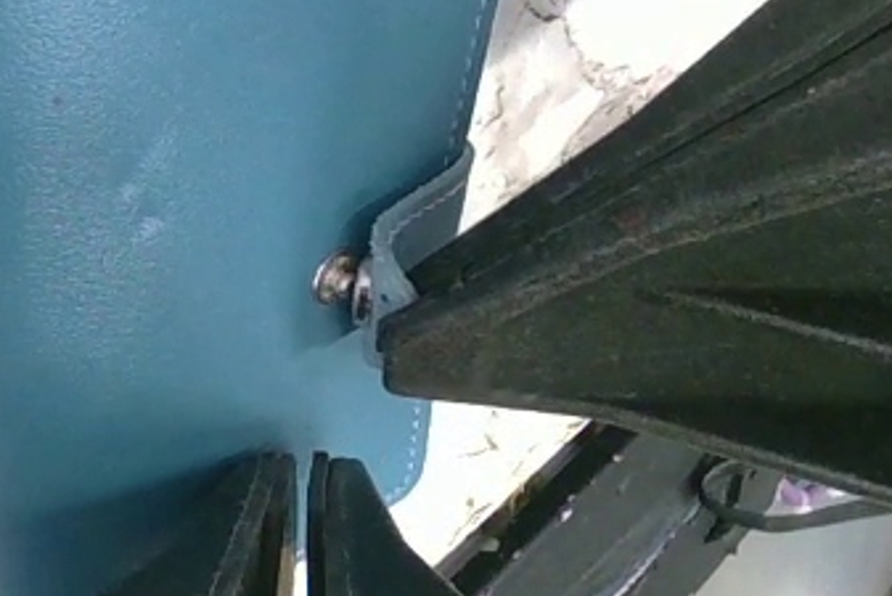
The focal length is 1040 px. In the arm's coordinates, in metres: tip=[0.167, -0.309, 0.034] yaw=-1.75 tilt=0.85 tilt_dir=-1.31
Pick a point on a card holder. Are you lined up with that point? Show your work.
Card holder: at (183, 59)
Spot straight below the gripper: (300, 480)
Gap right in the picture ~ -0.017 m
Gap up in the picture ~ 0.064 m
Picture right, in the arm's axes = (cos(yaw), sin(yaw)) = (cos(-1.75), sin(-1.75)) = (-0.178, -0.984)
Picture up, in the arm's axes = (-sin(yaw), cos(yaw)) = (0.984, -0.178)
Move = gap right * picture right + gap up * picture up = -0.017 * (-0.178, -0.984) + 0.064 * (0.984, -0.178) = (0.066, 0.005) m
New position = tip + move = (0.167, -0.309) + (0.066, 0.005) = (0.233, -0.304) m
Length of the move = sqrt(0.066**2 + 0.005**2) = 0.066 m
Lined up (within 0.02 m)? 0.066 >= 0.02, so no
